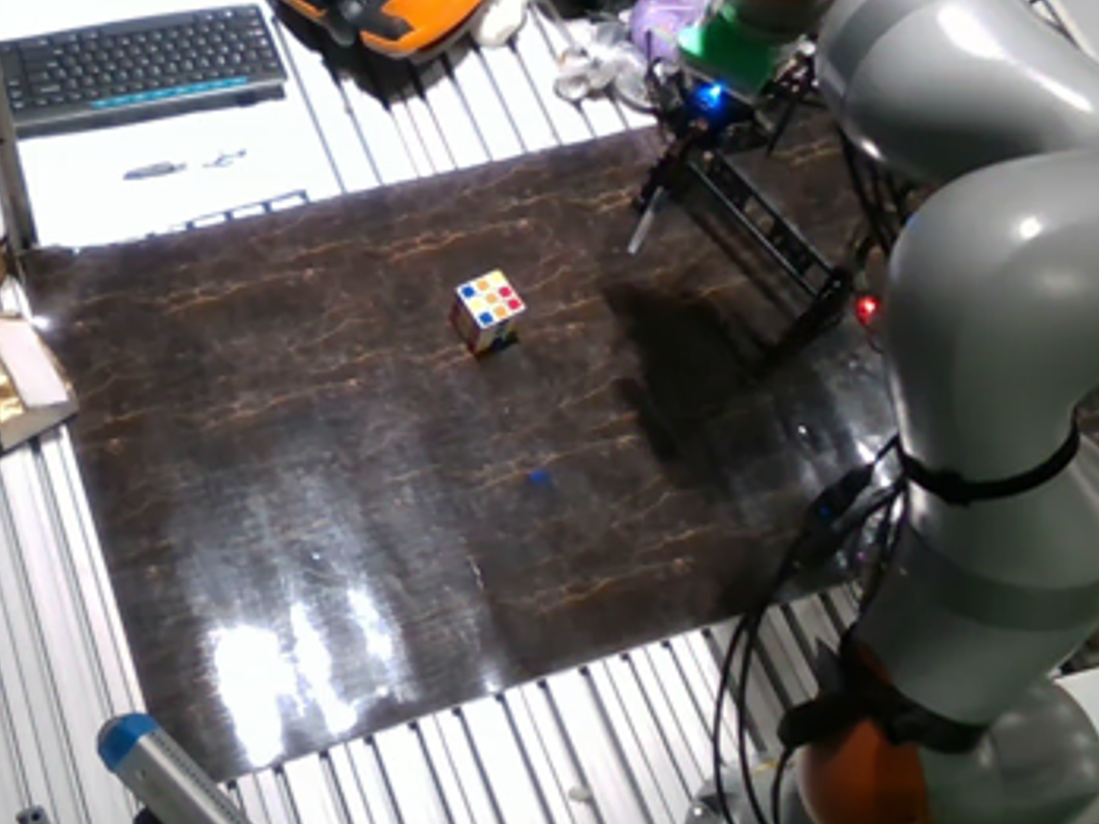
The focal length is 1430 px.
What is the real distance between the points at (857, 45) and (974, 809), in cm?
50.4
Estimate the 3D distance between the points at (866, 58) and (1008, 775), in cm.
47.9
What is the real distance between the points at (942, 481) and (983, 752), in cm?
19.9
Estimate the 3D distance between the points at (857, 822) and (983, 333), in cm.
36.5
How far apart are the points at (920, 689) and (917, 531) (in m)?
0.102
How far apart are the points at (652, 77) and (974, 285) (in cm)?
62.4
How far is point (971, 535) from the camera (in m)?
0.867
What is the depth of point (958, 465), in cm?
83.7
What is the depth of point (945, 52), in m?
0.874
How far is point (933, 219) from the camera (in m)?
0.801
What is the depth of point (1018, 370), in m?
0.782
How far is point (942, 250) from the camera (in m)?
0.783
